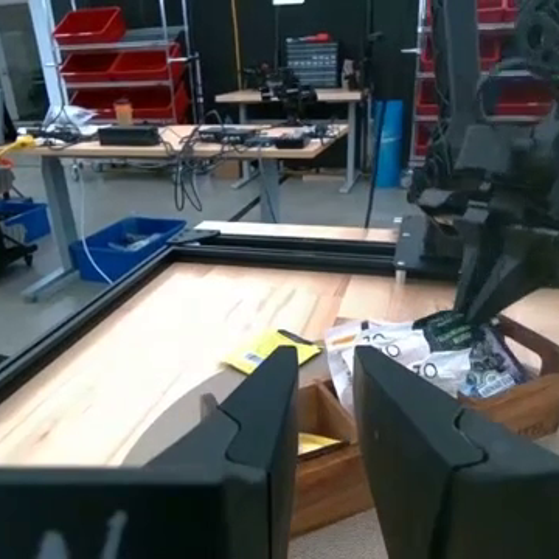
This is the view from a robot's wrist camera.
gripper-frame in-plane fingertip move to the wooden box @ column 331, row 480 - right by 0.018m, down by 0.154m
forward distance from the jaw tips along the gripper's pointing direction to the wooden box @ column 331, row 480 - 0.141m
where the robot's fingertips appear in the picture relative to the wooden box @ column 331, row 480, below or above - above
